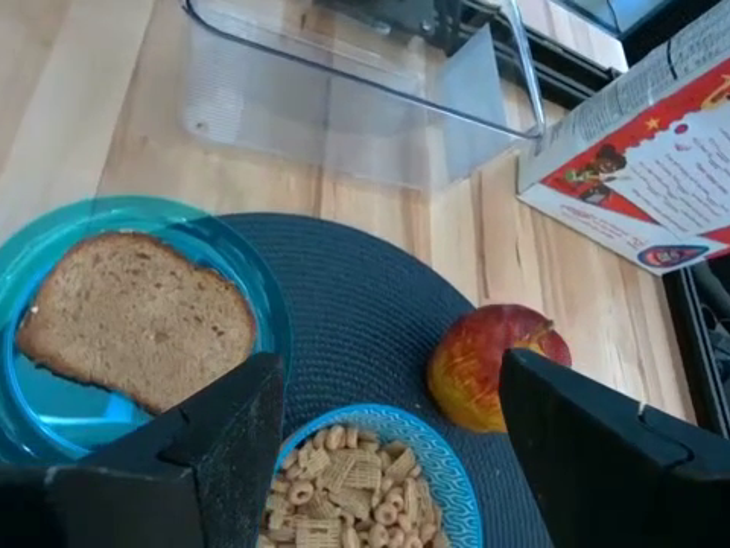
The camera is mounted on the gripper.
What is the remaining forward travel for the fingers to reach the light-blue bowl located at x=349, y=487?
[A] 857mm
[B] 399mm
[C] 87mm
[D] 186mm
[C]
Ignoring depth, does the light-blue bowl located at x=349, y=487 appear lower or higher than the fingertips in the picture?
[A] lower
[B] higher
[A]
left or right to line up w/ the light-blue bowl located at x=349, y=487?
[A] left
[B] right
[A]
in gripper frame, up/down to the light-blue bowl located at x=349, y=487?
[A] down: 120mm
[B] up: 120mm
[A]
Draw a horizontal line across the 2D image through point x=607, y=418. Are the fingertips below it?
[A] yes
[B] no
[B]
